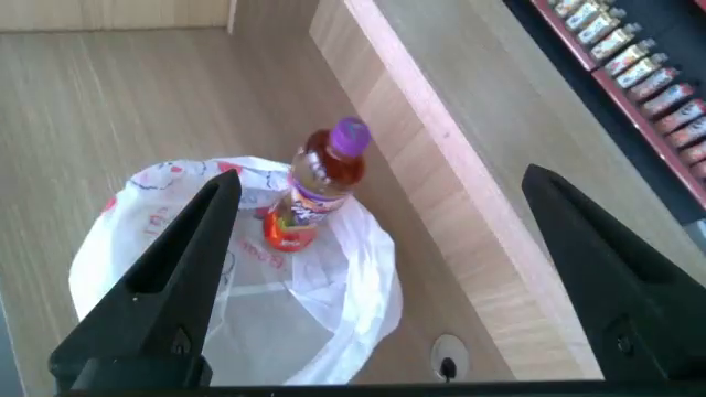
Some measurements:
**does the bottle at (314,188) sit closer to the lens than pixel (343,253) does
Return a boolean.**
true

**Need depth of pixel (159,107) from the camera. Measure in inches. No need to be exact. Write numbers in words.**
eighteen inches

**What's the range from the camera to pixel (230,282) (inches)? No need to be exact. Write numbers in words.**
sixteen inches

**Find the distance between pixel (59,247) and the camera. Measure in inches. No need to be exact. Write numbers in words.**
fourteen inches

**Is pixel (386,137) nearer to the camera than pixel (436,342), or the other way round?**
pixel (436,342)

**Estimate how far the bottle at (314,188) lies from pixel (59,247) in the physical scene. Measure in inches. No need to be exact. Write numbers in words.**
ten inches

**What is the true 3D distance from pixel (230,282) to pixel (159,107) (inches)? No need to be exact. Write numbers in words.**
ten inches

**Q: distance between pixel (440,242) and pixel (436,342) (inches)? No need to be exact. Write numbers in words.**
five inches

